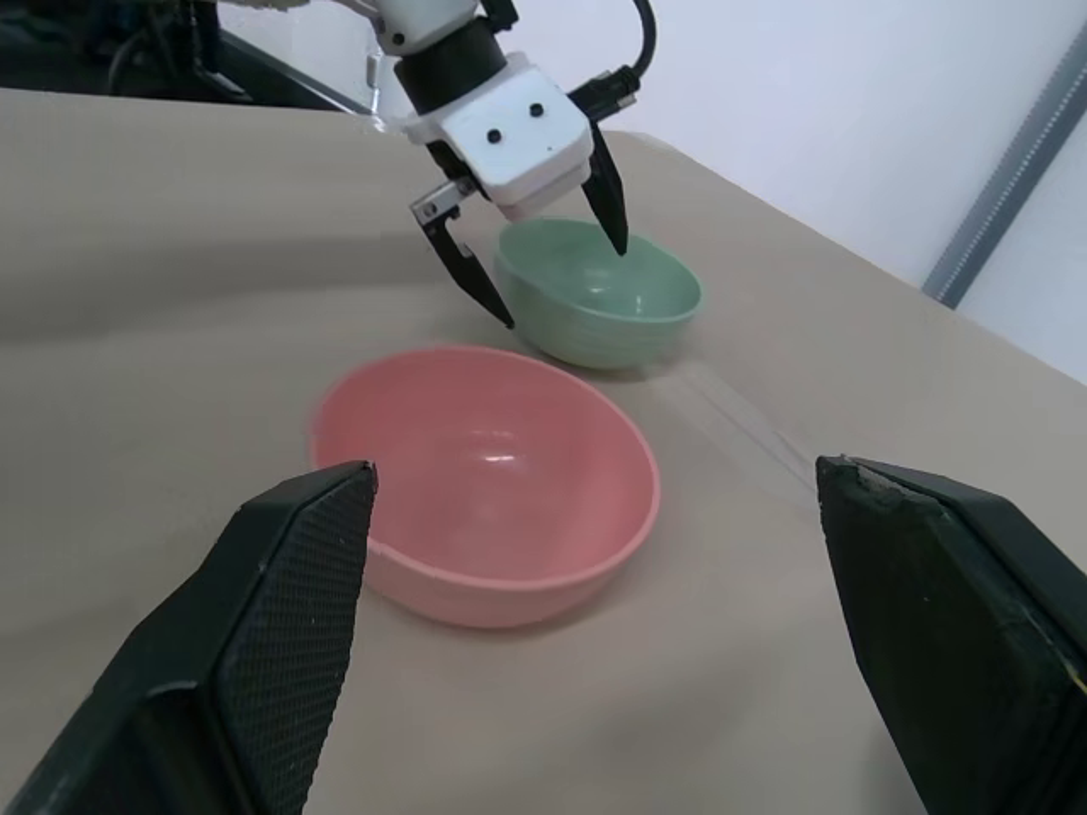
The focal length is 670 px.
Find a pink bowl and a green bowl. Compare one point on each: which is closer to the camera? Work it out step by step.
Pink bowl: at (518, 493), depth ≈ 30.2 cm
Green bowl: at (605, 330), depth ≈ 37.7 cm
Comparison: 30.2 < 37.7
Closer: pink bowl
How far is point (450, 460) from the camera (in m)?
0.305
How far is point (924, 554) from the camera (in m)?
0.071
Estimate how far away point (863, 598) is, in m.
0.084
